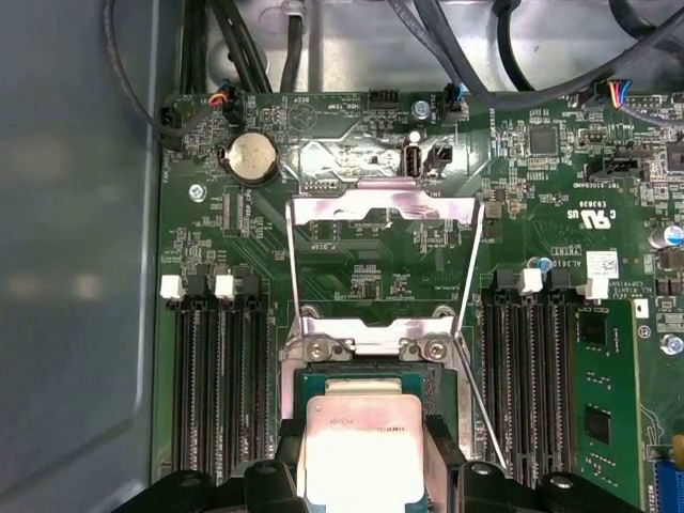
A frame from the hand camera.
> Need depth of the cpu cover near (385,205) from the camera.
around 129 millimeters
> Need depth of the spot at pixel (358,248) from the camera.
around 176 millimeters
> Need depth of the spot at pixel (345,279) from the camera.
around 174 millimeters
